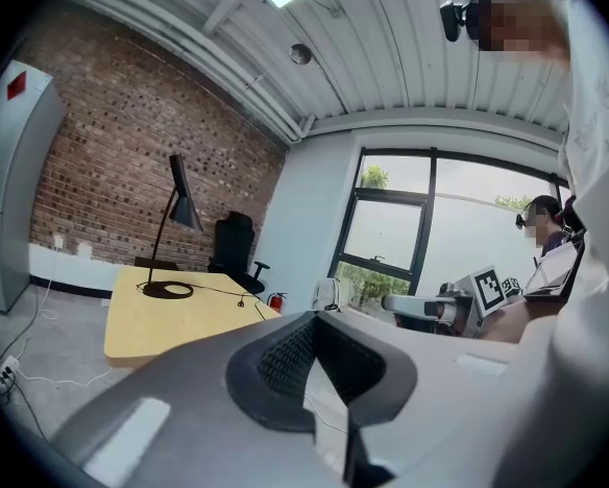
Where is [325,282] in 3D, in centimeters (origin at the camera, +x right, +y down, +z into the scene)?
(22.7, 41.2, 165.9)

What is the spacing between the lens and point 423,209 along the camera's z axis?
1410mm

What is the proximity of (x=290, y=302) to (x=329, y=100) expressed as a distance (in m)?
2.65

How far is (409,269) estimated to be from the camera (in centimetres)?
145.0

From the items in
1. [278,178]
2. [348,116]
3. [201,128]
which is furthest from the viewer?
[278,178]

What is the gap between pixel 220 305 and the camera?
23.45 inches

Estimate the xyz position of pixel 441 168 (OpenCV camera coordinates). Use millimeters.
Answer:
(1576, -853, 1315)

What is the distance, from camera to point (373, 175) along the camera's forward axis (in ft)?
6.02

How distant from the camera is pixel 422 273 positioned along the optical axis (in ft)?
4.36

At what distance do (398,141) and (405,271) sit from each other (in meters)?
1.58

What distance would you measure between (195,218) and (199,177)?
1.36 metres

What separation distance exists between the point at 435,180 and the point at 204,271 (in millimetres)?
2929

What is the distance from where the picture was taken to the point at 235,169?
1.78 m

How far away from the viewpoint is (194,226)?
52.7 cm

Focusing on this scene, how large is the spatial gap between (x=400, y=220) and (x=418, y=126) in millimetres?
1147

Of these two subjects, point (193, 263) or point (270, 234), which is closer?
point (193, 263)

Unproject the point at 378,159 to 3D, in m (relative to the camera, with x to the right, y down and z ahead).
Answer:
(1.003, -1.159, 1.836)

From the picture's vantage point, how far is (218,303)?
23.45 inches

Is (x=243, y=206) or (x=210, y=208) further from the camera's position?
(x=243, y=206)

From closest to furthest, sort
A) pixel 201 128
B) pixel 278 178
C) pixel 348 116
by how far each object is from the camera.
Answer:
pixel 201 128
pixel 348 116
pixel 278 178

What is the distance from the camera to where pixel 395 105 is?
4.259 feet

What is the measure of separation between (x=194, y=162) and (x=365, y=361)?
202.2 centimetres

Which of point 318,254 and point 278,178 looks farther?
point 278,178
